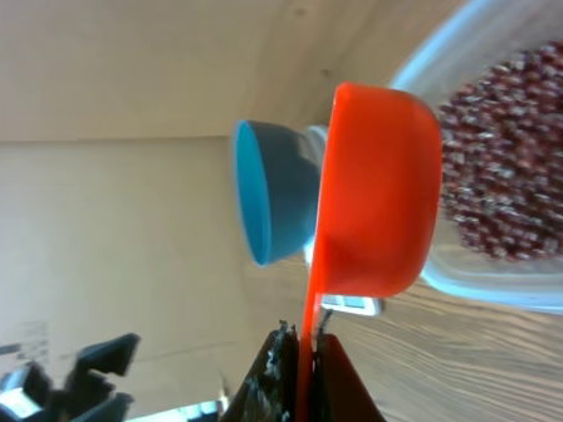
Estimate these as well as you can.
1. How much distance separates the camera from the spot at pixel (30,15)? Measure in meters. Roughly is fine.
approximately 0.56 meters
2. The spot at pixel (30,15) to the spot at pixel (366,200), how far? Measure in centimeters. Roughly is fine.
approximately 64 centimeters
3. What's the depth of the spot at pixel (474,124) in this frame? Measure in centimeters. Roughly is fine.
approximately 19 centimeters
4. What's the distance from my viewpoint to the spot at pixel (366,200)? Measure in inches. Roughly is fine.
approximately 4 inches
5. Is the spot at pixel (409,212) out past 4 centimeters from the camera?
yes
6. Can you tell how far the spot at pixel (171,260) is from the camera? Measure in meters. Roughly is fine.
approximately 1.18 meters
